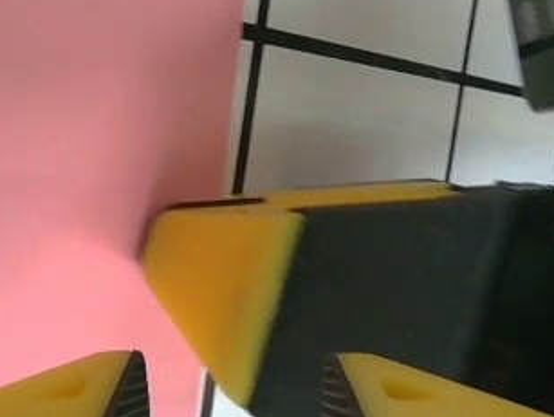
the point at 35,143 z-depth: 5.0 in
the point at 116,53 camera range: 5.4 in
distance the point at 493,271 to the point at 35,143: 3.3 in
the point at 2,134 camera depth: 4.8 in
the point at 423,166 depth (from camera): 9.1 in
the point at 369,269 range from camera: 4.8 in
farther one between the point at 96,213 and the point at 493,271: The point at 96,213
